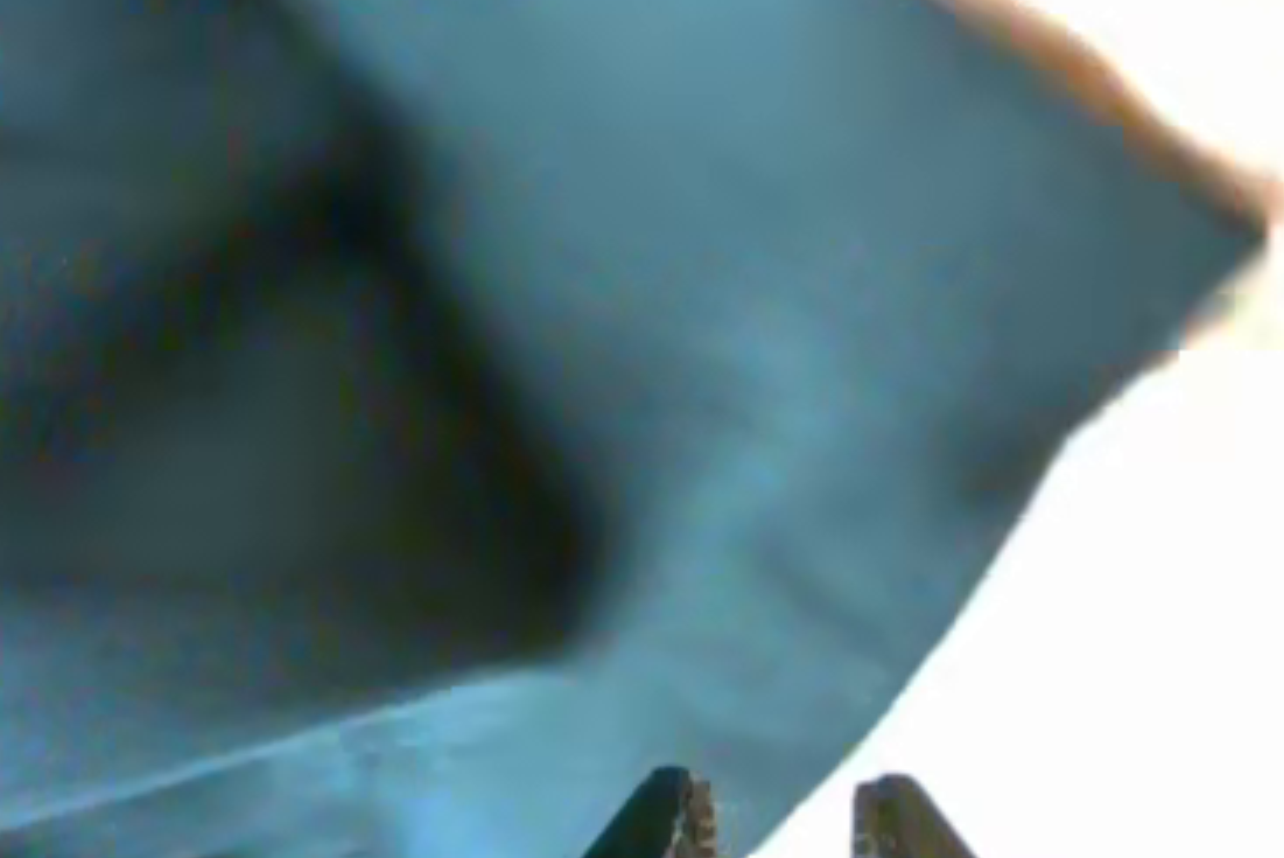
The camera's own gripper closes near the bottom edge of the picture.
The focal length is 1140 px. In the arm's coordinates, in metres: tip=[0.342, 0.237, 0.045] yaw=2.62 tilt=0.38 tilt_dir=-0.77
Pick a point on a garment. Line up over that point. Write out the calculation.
Garment: at (418, 299)
Where the gripper would land: (932, 567)
Offset right in the image ≈ -0.072 m
Offset up in the image ≈ 0.028 m
Image right, in the arm's axes = (cos(yaw), sin(yaw)) = (cos(2.62), sin(2.62)) = (-0.867, 0.498)
Image up, in the arm's axes = (-sin(yaw), cos(yaw)) = (-0.498, -0.867)
Move = offset right × image right + offset up × image up = -0.072 × (-0.867, 0.498) + 0.028 × (-0.498, -0.867) = (0.048, -0.060) m
Goal = tip + move = (0.342, 0.237) + (0.048, -0.060) = (0.390, 0.177) m
Distance to move = √(0.048² + (-0.060)²) = 0.077 m
Lined up already (within 0.02 m)? 0.077 ≥ 0.02, so no
